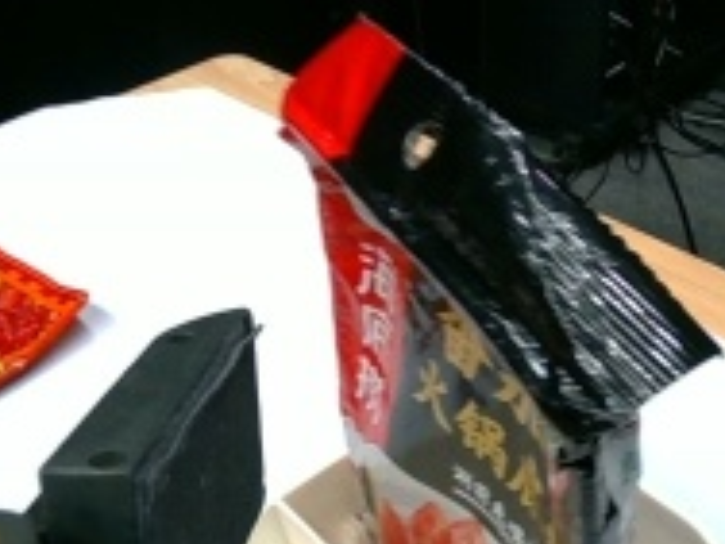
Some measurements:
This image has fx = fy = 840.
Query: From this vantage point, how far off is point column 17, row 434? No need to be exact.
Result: 40 cm
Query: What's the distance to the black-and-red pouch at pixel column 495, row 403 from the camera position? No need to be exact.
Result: 19 cm
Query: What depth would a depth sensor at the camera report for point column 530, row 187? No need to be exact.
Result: 14 cm
